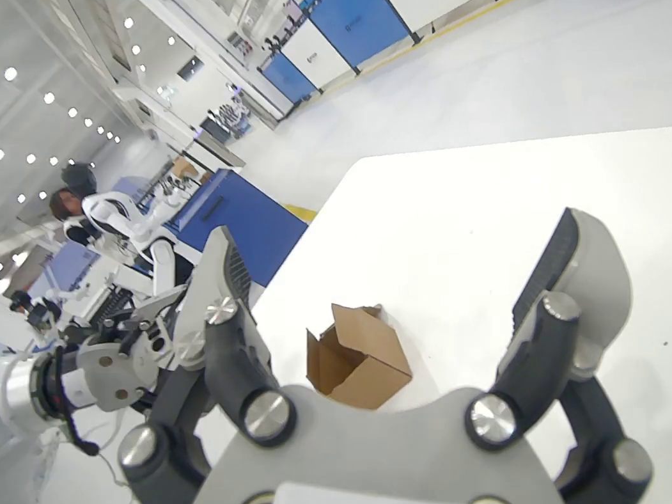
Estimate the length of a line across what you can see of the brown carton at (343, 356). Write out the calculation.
Physical span ≈ 13.5 cm
Opposite edges: (307, 356), (405, 356)
Span in pixels = 405 - 307 = 98 px
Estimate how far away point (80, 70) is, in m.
4.93
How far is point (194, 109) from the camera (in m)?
5.75
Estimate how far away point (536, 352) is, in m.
0.06
